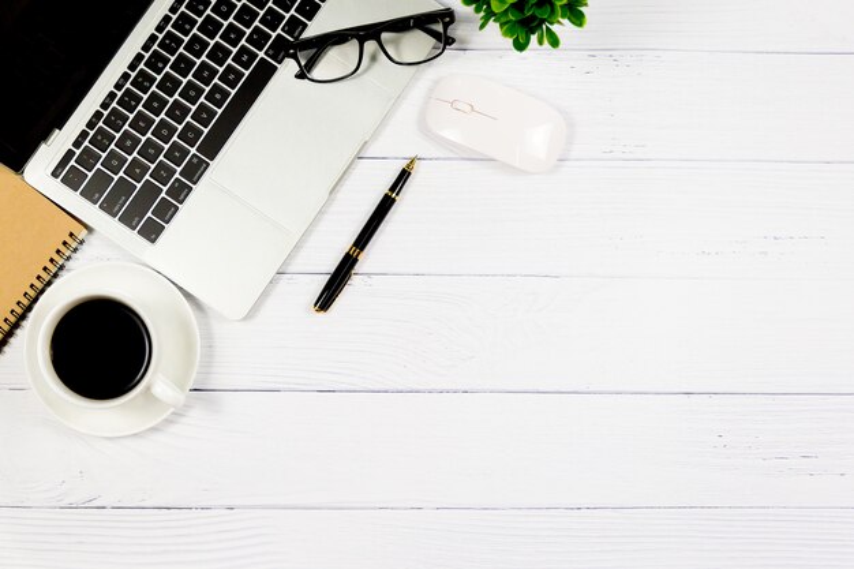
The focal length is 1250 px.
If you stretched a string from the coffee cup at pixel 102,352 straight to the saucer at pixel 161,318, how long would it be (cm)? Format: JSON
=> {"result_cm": 5.5}
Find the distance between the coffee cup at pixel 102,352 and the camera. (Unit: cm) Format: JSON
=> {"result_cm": 94.0}
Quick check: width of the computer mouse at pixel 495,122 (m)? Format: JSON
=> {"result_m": 0.058}
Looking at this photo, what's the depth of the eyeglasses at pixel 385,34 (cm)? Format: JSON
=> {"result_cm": 99.0}
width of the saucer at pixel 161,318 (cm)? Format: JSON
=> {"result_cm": 13.6}
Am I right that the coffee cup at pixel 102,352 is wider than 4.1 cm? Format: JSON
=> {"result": true}
